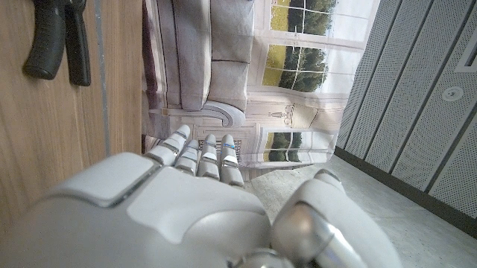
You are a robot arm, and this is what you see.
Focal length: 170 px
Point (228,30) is 28 cm above the tabletop.
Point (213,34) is 23 cm above the tabletop.
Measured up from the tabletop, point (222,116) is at 30 cm.
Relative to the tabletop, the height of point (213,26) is 23 cm.
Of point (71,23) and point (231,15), point (71,23) is lower.
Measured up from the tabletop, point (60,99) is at 0 cm.
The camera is 19 cm above the tabletop.
